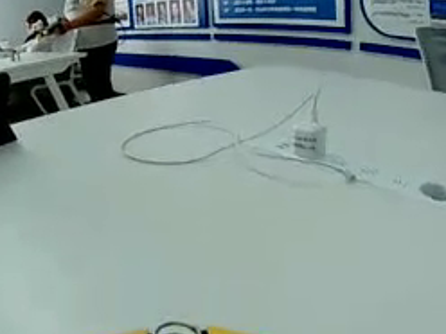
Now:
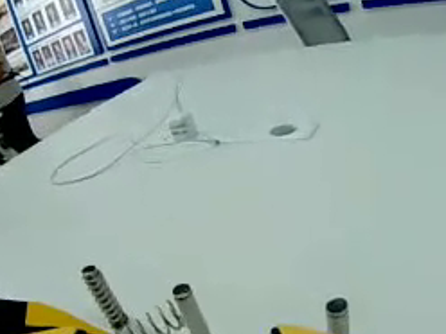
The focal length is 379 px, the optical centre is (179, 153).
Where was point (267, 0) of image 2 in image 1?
[393, 28]
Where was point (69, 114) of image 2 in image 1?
[154, 77]
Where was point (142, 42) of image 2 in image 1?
[252, 29]
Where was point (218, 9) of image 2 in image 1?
[339, 21]
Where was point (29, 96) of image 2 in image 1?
[121, 46]
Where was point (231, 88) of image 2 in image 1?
[360, 111]
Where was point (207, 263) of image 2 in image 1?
out of view
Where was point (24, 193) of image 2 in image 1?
[85, 152]
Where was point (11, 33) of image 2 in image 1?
out of view
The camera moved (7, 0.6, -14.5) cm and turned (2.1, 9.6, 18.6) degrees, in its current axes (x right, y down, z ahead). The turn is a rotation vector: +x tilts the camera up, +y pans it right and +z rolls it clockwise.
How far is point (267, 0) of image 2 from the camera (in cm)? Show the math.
In image 1: (393, 28)
Lens distortion: too large to triangulate
Depth ≈ 213.7 cm
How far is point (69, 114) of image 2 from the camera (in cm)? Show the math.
In image 1: (154, 77)
Lens distortion: small
Without the rotation = (154, 77) rotated by (-2.1, -9.6, -18.6) degrees = (69, 112)
Shift in y = 112 - 114 = -2 px, too small to triangulate
Depth ≈ 384.4 cm
